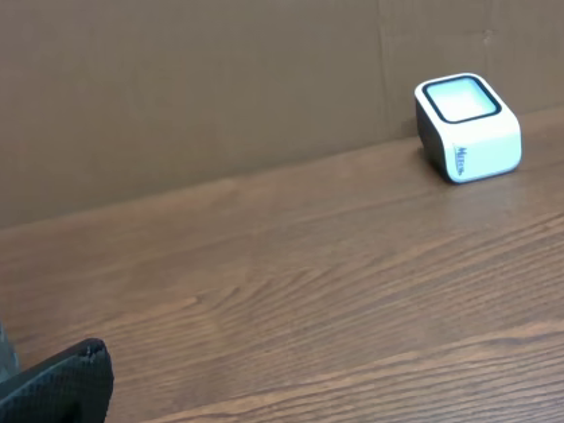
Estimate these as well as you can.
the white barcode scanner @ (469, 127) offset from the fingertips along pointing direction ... 39.3 cm
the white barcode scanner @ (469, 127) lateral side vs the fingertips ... right
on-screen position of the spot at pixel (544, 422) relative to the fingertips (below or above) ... below
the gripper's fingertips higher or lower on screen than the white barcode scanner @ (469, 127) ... lower
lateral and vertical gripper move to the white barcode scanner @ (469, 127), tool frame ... right by 14.6 cm / down by 5.6 cm
